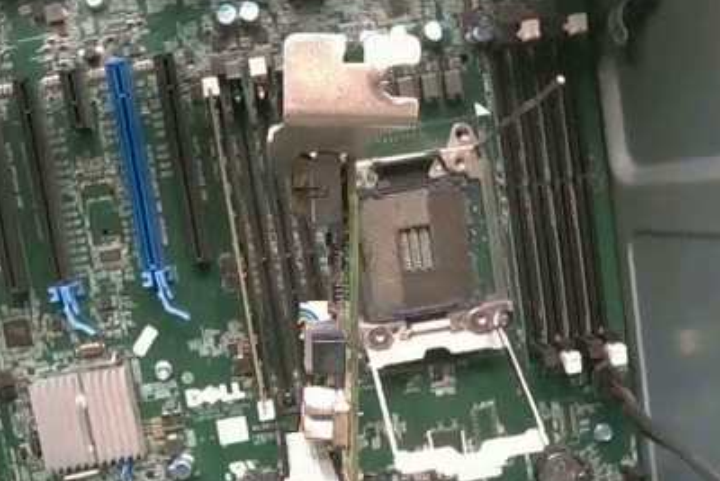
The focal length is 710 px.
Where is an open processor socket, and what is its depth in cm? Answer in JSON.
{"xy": [420, 263], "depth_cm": 31.7}
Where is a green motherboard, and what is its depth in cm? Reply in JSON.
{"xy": [116, 307], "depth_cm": 31.6}
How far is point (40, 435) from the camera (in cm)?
31.0
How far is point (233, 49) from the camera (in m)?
0.308
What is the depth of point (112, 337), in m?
0.318
